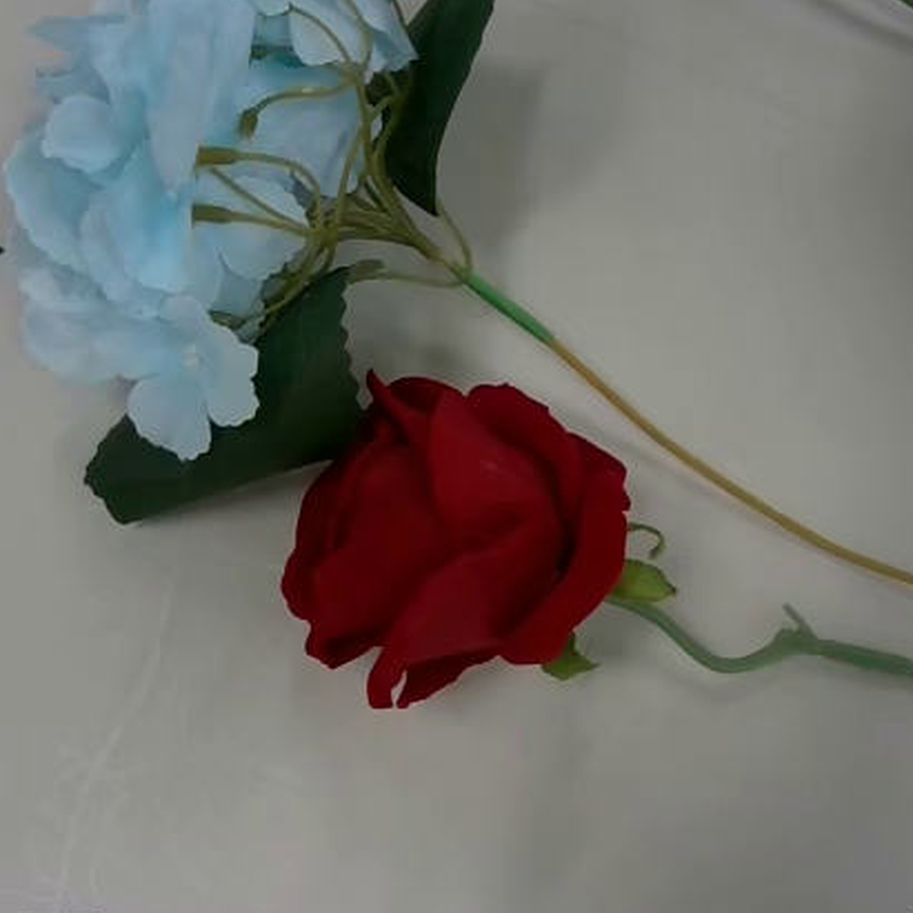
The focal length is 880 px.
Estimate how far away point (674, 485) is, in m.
0.266
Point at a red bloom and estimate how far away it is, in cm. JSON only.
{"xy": [443, 536], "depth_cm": 18.9}
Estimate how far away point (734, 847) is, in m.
0.242
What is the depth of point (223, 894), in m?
0.223
